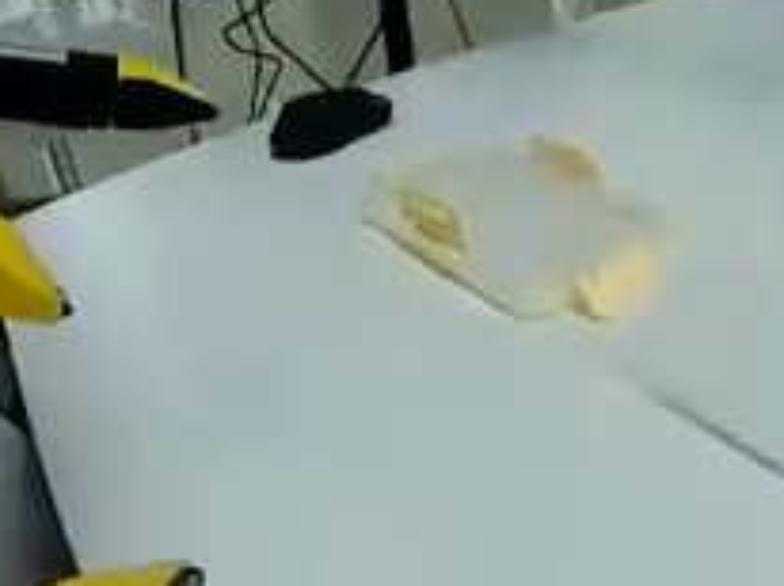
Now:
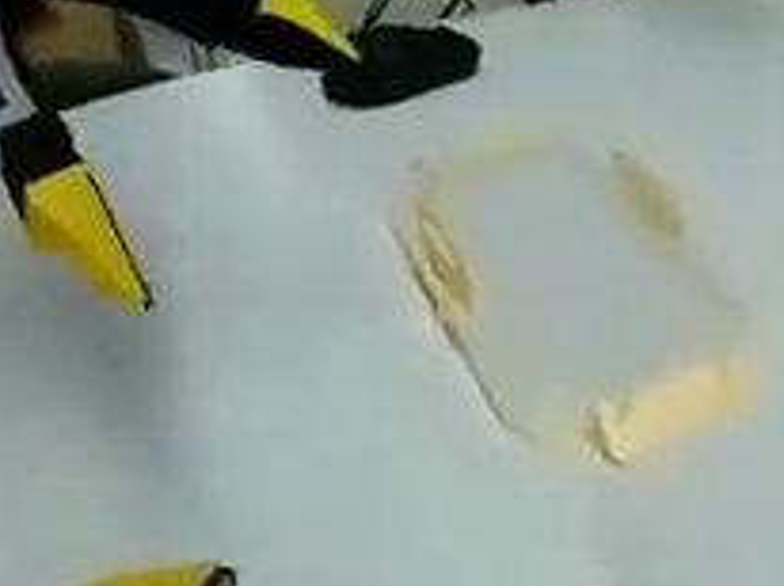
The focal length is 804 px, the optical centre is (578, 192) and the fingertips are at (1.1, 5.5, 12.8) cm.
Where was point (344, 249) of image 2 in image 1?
[334, 245]
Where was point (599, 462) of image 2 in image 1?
[584, 321]
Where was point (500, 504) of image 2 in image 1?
[528, 356]
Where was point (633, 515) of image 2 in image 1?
[622, 345]
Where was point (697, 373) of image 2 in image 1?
[640, 253]
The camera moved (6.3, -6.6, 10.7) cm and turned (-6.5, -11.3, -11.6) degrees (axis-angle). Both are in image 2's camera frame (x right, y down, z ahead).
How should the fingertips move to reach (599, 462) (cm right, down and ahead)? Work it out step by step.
In image 1: (584, 321)
Lens distortion: small
With the camera's turn undone = (584, 321) rotated by (6.5, 11.3, 11.6) degrees = (726, 245)
Parallax in y = 245 - 462 = -217 px
Pixels from centre = 245 - 192 = 53 px
Depth = (focal length × move down - pixels from centre × move ahead) / parallax = (804 × (-6.6) - 53 × 10.7) / (-217) = (-5306.4 - 567.1) / (-217) = -5873.5 / (-217) = 27.1 cm
Right of the camera ≈ 0.7 cm
Down from the camera ≈ 9.5 cm
From the fingertips = (right, down, depth) - fingertips = (0.7, 9.5, 27.1) - (1.1, 5.5, 12.8) = (-0.4, 4.0, 14.3) cm
If I closed now, would that point be between the fingertips? no
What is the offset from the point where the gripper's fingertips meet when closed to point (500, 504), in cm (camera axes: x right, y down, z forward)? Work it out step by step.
In image 1: (528, 356)
Lens distortion: large, but it mostly cancels out here
With the camera's turn undone = (528, 356) rotated by (6.5, 11.3, 11.6) degrees = (663, 266)
Parallax in y = 266 - 504 = -238 px
Pixels from centre = 266 - 192 = 74 px
Depth = (focal length × move down - pixels from centre × move ahead) / parallax = (804 × (-6.6) - 74 × 10.7) / (-238) = (-5306.4 - 791.8) / (-238) = -6098.2 / (-238) = 25.6 cm
Right of the camera ≈ -2.6 cm
Down from the camera ≈ 10.5 cm
From the fingertips = (right, down, depth) - fingertips = (-2.6, 10.5, 25.6) - (1.1, 5.5, 12.8) = (-3.7, 5.0, 12.8) cm
If I closed now, would that point be between the fingertips? no
